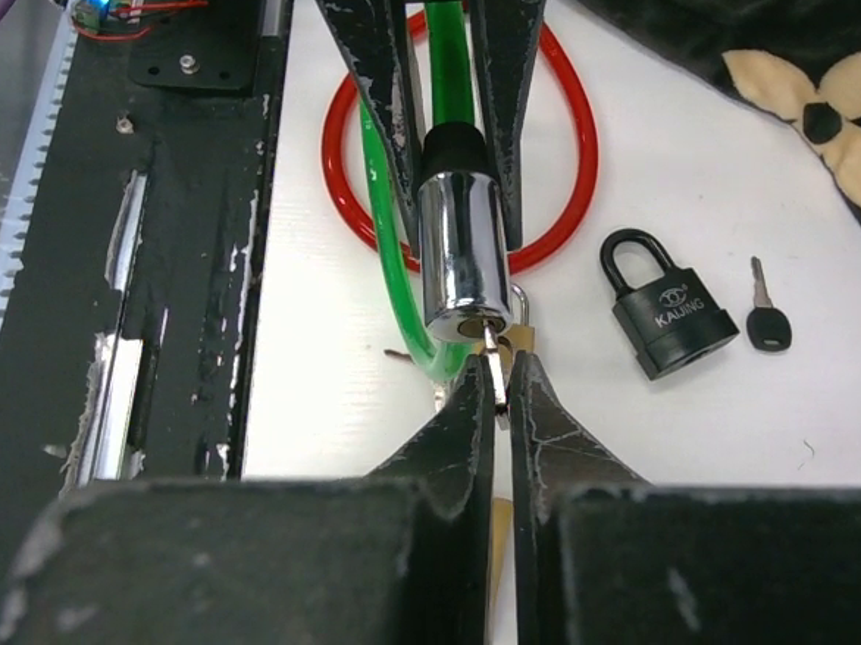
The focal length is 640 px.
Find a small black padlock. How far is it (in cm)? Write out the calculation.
Pixel: (673, 321)
Endpoints: (616, 316), (696, 275)
Span in the image = √((696 - 616)² + (316 - 275)²) = 90 px
True span ≈ 5.3 cm
Depth = focal length · true span / span in the image = 640 · 5.3 / 90 = 37.7 cm
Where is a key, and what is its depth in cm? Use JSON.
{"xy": [769, 328], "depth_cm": 38.1}
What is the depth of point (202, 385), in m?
0.321
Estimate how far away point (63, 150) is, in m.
0.354
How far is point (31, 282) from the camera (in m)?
0.324
